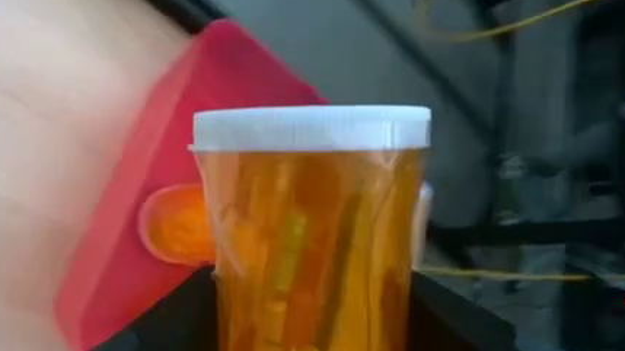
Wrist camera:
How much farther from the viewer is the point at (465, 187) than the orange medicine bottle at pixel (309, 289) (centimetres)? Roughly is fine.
roughly 228 cm
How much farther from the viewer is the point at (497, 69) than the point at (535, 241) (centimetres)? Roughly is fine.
roughly 75 cm
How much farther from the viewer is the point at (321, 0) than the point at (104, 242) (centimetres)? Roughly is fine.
roughly 153 cm
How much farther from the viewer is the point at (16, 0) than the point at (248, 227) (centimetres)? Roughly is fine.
roughly 15 cm
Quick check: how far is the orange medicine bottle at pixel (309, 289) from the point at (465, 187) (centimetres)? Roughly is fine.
roughly 239 cm
